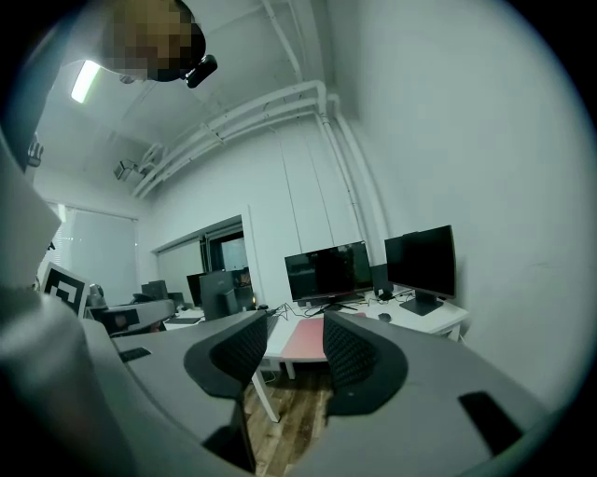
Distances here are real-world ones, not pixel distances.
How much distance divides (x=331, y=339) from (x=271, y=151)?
179.3 centimetres

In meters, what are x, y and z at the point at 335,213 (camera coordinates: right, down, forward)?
(0.341, -0.244, 1.249)

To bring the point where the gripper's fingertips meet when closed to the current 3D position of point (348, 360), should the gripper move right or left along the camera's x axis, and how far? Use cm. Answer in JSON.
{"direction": "right", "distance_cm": 3.6}

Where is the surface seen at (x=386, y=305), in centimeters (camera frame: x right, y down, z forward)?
(59.1, 43.1, 80.1)

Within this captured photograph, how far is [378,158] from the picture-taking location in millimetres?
1182

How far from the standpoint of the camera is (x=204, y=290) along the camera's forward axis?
65.7 centimetres

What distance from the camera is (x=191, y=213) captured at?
1633 mm

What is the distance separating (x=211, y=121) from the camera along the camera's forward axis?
1128mm

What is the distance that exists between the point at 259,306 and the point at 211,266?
0.987 metres

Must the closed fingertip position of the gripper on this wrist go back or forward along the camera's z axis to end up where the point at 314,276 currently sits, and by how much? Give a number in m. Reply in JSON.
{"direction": "forward", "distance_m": 0.911}

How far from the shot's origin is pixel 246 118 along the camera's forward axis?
49.67 inches

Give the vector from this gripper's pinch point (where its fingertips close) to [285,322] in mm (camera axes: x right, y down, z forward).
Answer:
(-77, 525, 799)

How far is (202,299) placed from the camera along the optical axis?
0.621 meters

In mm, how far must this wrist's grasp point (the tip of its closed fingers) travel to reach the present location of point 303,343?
690

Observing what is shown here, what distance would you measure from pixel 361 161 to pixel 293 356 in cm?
155.7

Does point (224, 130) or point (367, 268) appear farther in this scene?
point (224, 130)

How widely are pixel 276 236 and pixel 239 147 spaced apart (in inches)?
52.30

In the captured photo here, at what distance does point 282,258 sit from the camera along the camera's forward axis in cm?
131.1

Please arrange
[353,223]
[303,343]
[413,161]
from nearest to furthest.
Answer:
[303,343] → [413,161] → [353,223]

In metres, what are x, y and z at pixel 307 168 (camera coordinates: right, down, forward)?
(0.097, -0.744, 1.349)

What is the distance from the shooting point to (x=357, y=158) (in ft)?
3.914

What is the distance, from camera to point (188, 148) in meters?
1.386

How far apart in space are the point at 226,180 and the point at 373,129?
1.730 m

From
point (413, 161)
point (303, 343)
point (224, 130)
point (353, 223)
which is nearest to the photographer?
point (303, 343)

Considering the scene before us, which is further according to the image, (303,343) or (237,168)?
(237,168)

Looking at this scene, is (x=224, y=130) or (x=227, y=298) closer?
(x=227, y=298)

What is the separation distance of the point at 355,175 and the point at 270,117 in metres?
1.198
